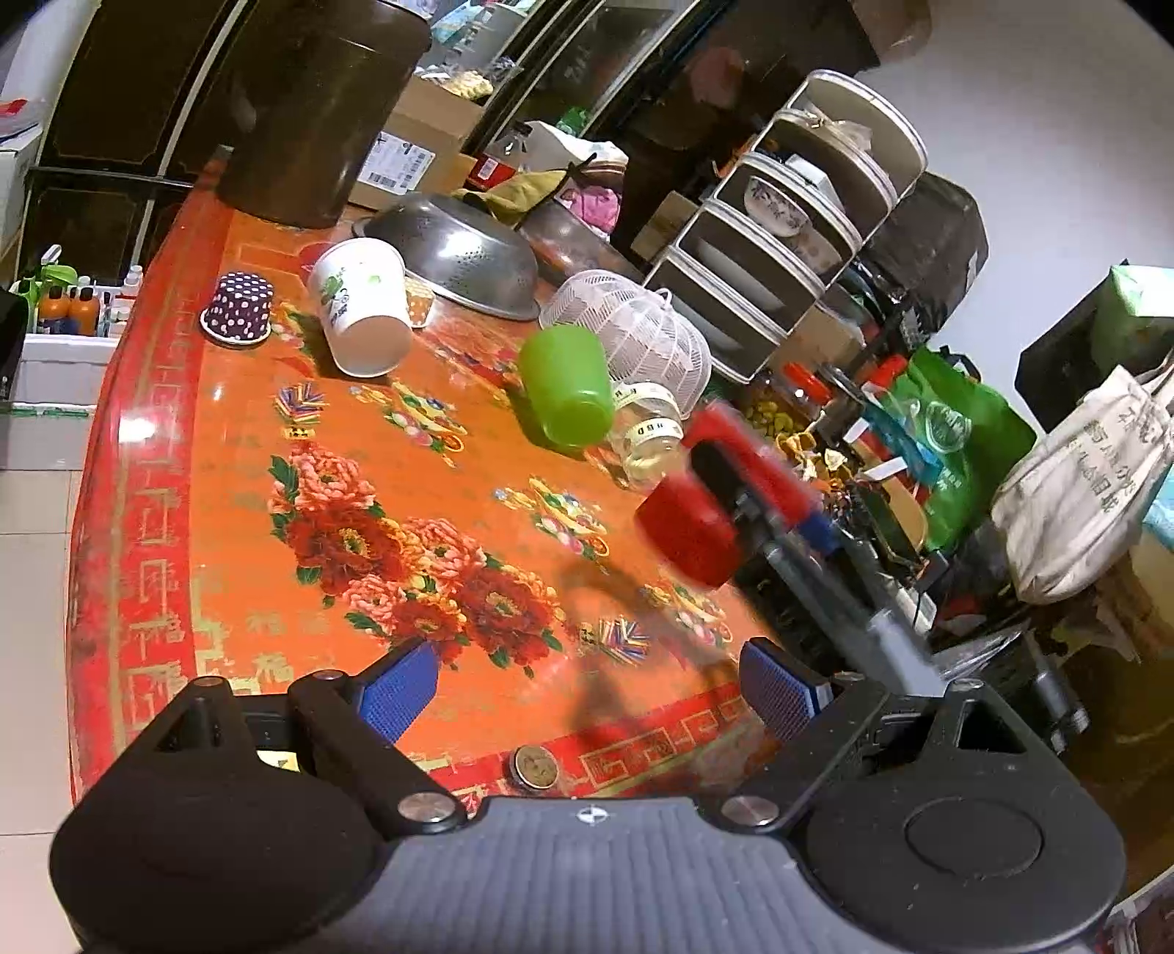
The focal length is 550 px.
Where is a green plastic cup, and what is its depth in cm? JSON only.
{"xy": [569, 386], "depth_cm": 38.3}
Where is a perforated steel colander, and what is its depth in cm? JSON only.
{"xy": [459, 253], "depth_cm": 51.1}
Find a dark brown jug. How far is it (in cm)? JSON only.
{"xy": [316, 110], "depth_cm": 36.8}
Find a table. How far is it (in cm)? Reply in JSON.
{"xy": [219, 514], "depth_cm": 19.4}
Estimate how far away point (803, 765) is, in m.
0.07
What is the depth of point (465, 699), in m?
0.21
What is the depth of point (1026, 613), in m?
0.64
